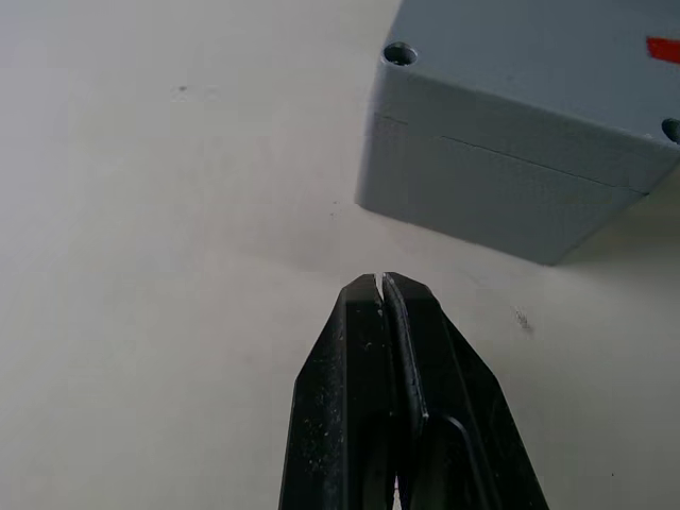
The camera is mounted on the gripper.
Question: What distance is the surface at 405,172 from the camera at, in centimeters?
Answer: 12 centimeters.

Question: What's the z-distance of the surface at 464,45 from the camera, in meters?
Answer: 0.10 meters.

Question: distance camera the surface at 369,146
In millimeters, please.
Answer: 116 millimeters.

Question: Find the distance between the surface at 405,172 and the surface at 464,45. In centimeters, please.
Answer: 4 centimeters.

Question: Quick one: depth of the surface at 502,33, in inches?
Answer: 4 inches.

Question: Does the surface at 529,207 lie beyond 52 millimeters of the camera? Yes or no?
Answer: Yes.

